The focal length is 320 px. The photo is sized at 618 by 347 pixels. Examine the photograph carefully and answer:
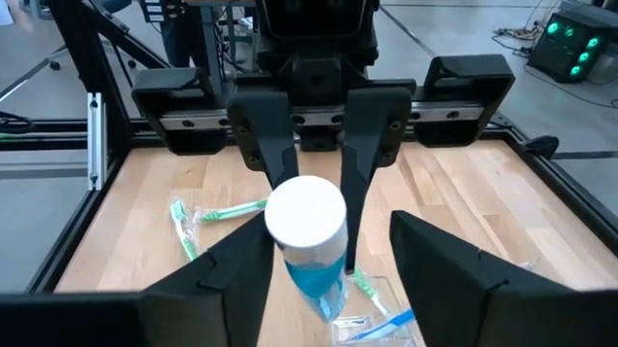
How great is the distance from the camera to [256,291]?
0.260ft

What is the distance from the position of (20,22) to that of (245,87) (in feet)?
14.537

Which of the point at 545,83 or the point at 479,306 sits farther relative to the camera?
the point at 545,83

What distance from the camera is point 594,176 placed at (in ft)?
6.377

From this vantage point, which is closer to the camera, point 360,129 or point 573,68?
point 360,129

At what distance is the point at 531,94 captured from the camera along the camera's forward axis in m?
2.748

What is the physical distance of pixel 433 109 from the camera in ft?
0.537

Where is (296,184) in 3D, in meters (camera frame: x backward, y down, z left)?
(-0.093, 0.003, 0.004)

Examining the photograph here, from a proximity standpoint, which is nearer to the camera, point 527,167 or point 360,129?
point 360,129

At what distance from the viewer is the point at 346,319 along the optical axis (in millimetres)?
350

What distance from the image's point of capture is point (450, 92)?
0.167 metres

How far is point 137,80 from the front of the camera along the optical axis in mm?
152

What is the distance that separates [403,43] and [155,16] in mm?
2666

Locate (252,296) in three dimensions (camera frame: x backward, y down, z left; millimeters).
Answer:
(-76, 30, 14)

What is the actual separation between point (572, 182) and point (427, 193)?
0.810 feet

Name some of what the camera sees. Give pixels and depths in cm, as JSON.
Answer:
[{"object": "white cap", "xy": [306, 217], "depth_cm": 8.7}]

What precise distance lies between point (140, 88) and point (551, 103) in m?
3.314

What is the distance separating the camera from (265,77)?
0.156 m
